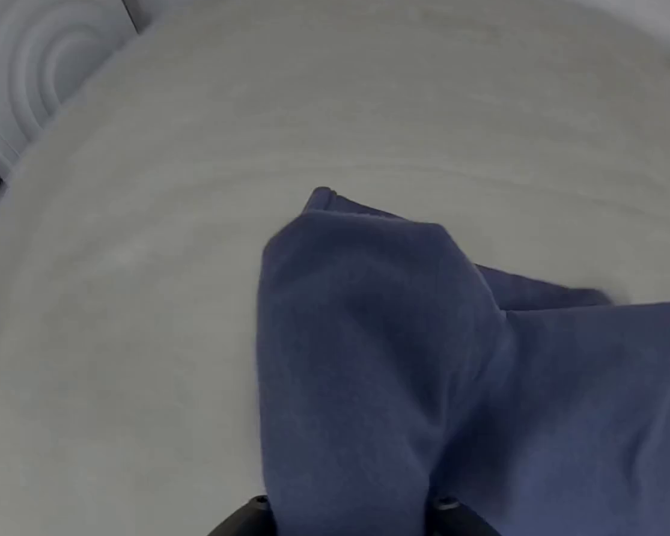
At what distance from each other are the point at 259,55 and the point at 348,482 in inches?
15.85

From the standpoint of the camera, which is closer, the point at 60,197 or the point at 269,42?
the point at 60,197

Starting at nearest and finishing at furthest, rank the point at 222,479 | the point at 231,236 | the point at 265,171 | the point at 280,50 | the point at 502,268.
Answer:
1. the point at 222,479
2. the point at 502,268
3. the point at 231,236
4. the point at 265,171
5. the point at 280,50

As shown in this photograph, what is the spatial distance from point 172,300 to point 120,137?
0.230 meters

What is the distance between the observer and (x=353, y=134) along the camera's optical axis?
9.41 inches

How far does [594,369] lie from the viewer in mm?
135

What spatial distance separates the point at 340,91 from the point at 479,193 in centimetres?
15.1

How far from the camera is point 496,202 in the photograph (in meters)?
0.196

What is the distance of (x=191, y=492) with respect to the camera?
0.454 ft

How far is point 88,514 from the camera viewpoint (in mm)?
133

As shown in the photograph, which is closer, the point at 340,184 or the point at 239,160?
the point at 340,184

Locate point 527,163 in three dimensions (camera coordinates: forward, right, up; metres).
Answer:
(0.211, 0.132, 0.079)

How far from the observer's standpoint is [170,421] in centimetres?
15.8

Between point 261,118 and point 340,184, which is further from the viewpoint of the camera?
point 261,118

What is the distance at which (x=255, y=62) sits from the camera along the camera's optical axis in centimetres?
32.8

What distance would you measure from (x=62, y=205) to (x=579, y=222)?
0.430 meters

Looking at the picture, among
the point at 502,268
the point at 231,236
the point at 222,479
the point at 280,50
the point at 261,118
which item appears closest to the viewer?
the point at 222,479

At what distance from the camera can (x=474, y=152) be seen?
0.720ft

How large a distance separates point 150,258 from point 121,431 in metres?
0.112

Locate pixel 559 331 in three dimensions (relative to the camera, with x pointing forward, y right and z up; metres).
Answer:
(0.149, 0.115, -0.028)

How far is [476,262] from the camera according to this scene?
0.177m

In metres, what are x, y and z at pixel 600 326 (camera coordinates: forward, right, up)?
(0.146, 0.142, -0.025)

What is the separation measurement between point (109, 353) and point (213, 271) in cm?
8.7
